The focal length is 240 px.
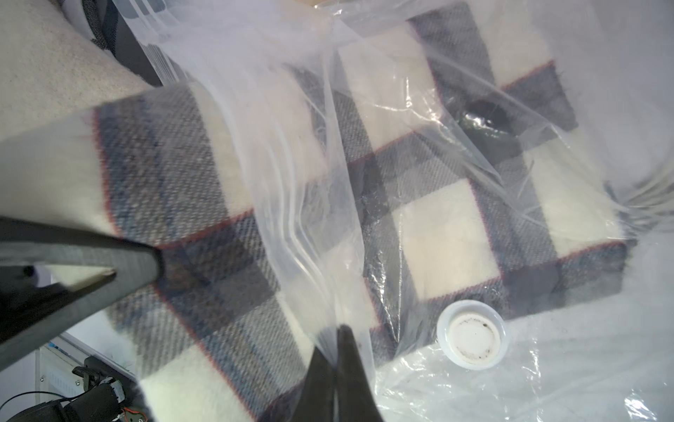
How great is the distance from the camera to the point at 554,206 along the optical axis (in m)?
0.18

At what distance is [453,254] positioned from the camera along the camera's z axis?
20.3cm

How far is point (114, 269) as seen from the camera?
0.10 metres

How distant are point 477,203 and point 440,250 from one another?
1.84 inches

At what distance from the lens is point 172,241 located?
4.37 inches

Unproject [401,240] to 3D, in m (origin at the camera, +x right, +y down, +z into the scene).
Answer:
(0.061, 0.026, 0.212)

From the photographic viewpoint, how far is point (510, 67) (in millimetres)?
189

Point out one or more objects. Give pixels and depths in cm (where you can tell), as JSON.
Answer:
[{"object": "scarf", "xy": [437, 234], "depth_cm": 20.7}, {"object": "white cap", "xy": [473, 338]}]

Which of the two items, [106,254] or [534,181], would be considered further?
[534,181]

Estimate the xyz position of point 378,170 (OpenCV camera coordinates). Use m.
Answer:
(0.041, -0.032, 0.211)

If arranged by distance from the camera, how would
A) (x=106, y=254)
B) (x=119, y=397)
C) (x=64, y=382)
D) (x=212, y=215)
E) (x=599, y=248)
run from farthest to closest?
1. (x=64, y=382)
2. (x=119, y=397)
3. (x=599, y=248)
4. (x=212, y=215)
5. (x=106, y=254)

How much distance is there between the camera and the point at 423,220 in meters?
0.21

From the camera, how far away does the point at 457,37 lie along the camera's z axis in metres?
0.19

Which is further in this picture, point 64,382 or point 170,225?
point 64,382

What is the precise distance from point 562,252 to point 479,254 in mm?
63

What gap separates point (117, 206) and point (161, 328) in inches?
2.14

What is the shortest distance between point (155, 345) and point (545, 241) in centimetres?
26.8

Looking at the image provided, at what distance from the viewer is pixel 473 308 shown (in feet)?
0.66
